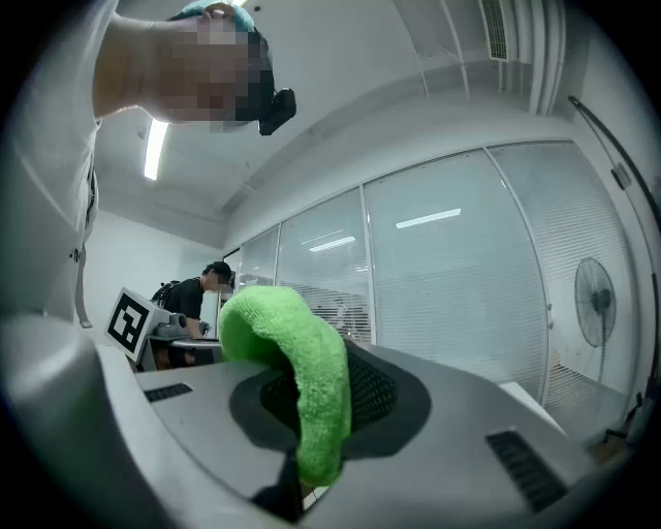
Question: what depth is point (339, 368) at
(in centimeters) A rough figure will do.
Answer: From the lens, point (339, 368) is about 8 cm away.

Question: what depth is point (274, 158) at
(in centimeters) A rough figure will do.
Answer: From the lens, point (274, 158) is about 203 cm away.

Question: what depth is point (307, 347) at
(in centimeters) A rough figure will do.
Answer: From the lens, point (307, 347) is about 8 cm away.

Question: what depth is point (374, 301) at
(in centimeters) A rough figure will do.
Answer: From the lens, point (374, 301) is about 101 cm away.

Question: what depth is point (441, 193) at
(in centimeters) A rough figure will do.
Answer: From the lens, point (441, 193) is about 89 cm away.

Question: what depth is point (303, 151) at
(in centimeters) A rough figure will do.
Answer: From the lens, point (303, 151) is about 196 cm away.

